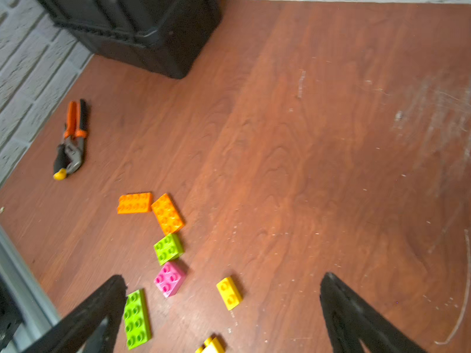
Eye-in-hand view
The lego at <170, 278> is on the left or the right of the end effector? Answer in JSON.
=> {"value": "left"}
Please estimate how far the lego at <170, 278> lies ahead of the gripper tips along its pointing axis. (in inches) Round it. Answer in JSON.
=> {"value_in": 5}
